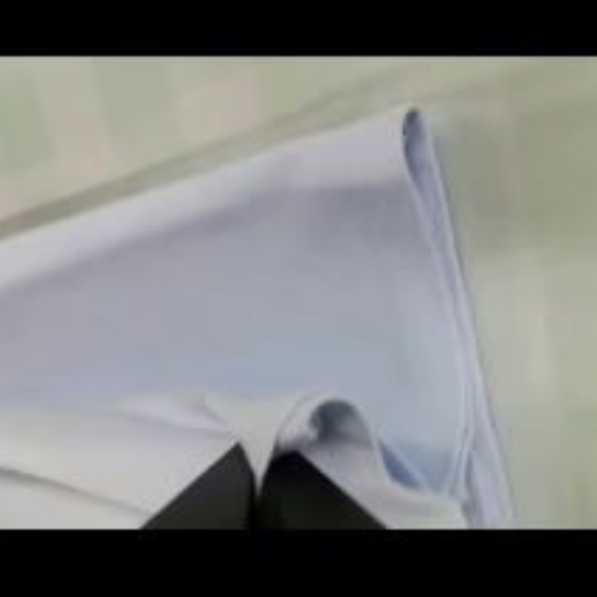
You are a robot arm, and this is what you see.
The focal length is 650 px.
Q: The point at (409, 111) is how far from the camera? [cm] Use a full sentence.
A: The point at (409, 111) is at a depth of 20.8 cm.
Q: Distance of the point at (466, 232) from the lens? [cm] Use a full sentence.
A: In this image, the depth of the point at (466, 232) is roughly 21.1 cm.
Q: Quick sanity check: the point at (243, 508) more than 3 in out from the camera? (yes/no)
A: Yes.
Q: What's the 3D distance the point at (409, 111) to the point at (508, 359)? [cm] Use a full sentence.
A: The real-world distance between the point at (409, 111) and the point at (508, 359) is approximately 8.6 cm.
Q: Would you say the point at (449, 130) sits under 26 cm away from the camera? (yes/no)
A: Yes.
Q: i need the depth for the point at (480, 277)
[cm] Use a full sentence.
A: The point at (480, 277) sits 21.3 cm from the camera.
